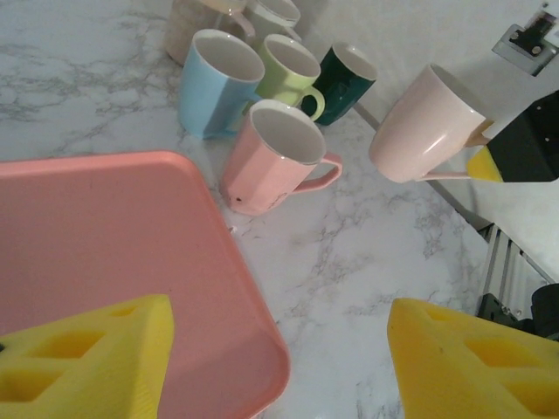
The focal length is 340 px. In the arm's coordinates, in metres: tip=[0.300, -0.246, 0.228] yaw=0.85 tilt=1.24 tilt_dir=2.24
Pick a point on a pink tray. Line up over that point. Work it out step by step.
Pink tray: pixel (101, 230)
Going straight down, the gripper lands at: (144, 414)
Gap right in the image ≈ -0.072 m
Gap up in the image ≈ 0.134 m
Image right, in the arm's axes = (cos(yaw), sin(yaw)) = (cos(0.85), sin(0.85)) = (0.660, 0.751)
Image up, in the arm's axes = (-sin(yaw), cos(yaw)) = (-0.751, 0.660)
Move = gap right * image right + gap up * image up = -0.072 * (0.660, 0.751) + 0.134 * (-0.751, 0.660) = (-0.148, 0.034) m
New position = tip + move = (0.300, -0.246) + (-0.148, 0.034) = (0.152, -0.212) m
Length of the move = sqrt((-0.148)^2 + 0.034^2) = 0.152 m
Lined up before the move (within 0.02 m)? 0.152 >= 0.02, so no
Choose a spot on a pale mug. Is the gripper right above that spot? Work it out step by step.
Pale mug: pixel (433, 121)
Going straight down, the gripper lands at: (144, 414)
Gap right in the image ≈ 0.153 m
Gap up in the image ≈ 0.206 m
Image right, in the arm's axes = (cos(yaw), sin(yaw)) = (cos(0.85), sin(0.85)) = (0.660, 0.751)
Image up, in the arm's axes = (-sin(yaw), cos(yaw)) = (-0.751, 0.660)
Move = gap right * image right + gap up * image up = 0.153 * (0.660, 0.751) + 0.206 * (-0.751, 0.660) = (-0.054, 0.251) m
New position = tip + move = (0.300, -0.246) + (-0.054, 0.251) = (0.246, 0.005) m
Length of the move = sqrt((-0.054)^2 + 0.251^2) = 0.257 m
Lined up (within 0.02 m)? 0.257 >= 0.02, so no
